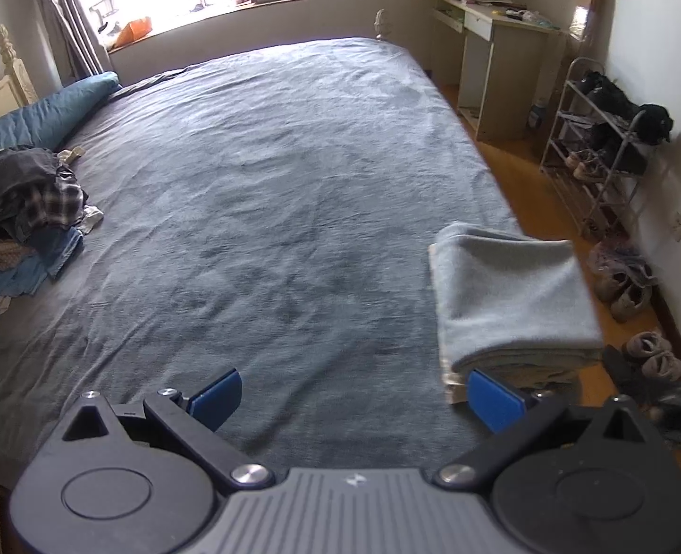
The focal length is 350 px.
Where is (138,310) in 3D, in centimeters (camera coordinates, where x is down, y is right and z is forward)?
(5.8, -37.1, 56.5)

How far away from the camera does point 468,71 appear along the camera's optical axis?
1.543m

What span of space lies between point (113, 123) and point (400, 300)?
1315mm

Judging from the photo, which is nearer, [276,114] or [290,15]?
[276,114]

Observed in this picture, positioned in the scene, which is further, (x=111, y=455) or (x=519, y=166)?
(x=519, y=166)

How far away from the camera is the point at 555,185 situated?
4.527 feet

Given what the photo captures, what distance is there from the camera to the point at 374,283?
0.554 meters

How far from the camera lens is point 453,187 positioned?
27.05 inches

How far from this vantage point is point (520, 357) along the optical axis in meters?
0.394

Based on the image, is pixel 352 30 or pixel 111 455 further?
pixel 352 30

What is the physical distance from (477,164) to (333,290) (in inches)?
18.66

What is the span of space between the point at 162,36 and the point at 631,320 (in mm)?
2990

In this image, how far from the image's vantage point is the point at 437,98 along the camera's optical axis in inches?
37.25

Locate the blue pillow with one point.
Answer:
(45, 112)

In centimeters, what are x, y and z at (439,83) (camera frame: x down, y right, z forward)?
(-132.2, 65.8, 206.8)

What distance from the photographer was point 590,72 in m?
0.912

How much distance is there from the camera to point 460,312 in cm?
43.2

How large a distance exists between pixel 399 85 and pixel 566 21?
3.448 feet
